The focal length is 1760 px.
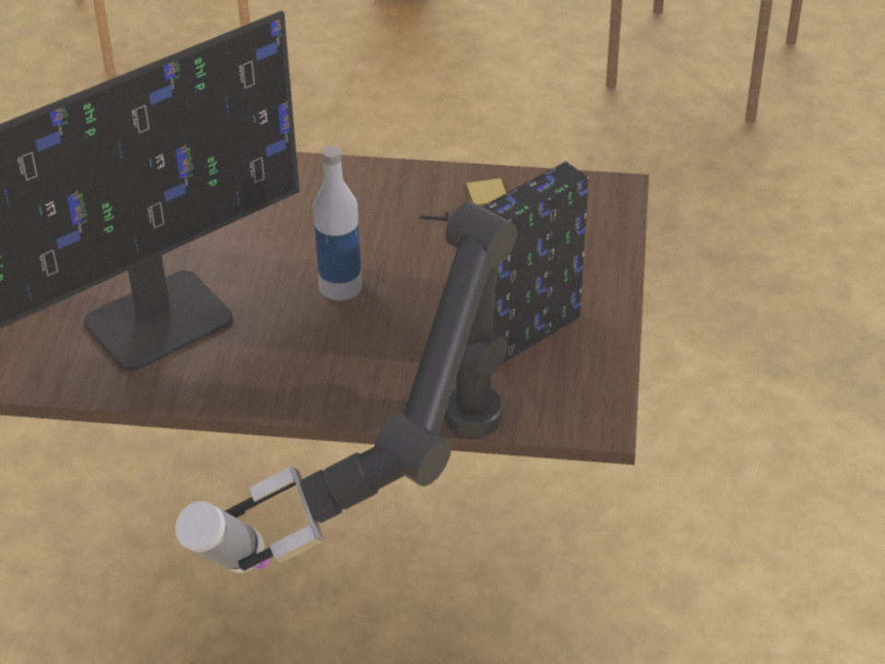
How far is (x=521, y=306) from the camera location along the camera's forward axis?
2.916 m

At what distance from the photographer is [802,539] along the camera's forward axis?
11.537 ft

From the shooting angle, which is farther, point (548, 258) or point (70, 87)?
point (70, 87)

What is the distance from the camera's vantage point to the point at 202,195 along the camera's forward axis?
2.945m

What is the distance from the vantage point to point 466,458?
145.00 inches

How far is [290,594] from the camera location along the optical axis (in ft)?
11.256

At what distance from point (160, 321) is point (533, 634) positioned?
94.3cm

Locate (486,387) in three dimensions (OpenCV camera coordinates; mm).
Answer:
(70, 89, 2809)

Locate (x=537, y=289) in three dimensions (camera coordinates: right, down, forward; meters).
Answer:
(0.159, -0.071, 2.920)

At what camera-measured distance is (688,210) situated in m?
4.259

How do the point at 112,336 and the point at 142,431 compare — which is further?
the point at 142,431

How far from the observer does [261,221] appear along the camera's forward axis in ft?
10.661

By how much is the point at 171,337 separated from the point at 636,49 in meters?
2.143

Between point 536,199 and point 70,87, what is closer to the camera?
point 536,199

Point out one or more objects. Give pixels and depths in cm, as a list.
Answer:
- bottle (218, 536): 236.7 cm

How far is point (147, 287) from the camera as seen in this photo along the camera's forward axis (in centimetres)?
300.3

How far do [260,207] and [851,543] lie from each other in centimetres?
137.9

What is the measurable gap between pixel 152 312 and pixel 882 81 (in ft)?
7.821
